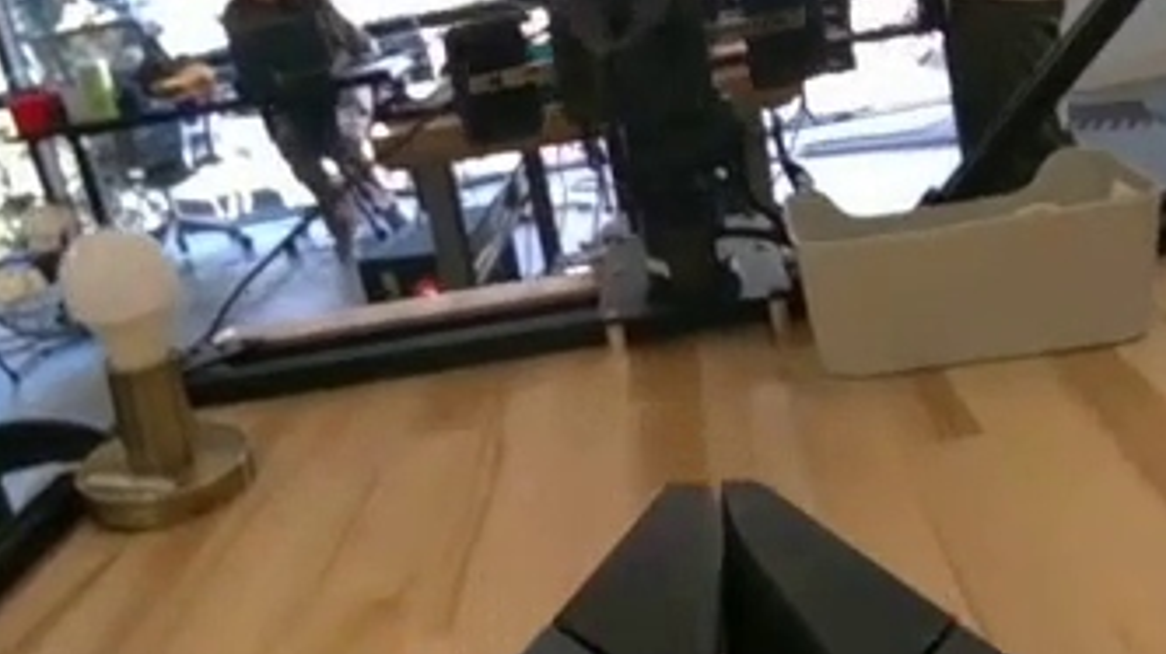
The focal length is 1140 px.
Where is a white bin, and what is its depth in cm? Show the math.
Pixel: (1003, 278)
Edge pixels: (808, 287), (1158, 237)
Size in pixels = √((1158 − 808)² + (287 − 237)²) = 354 px
Physical size ≈ 18.2 cm
Depth = focal length × physical size ÷ size in pixels = 1140 × 18.2 ÷ 354 = 58.6 cm
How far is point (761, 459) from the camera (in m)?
0.561
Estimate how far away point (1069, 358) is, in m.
0.608
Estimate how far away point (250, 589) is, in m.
0.529
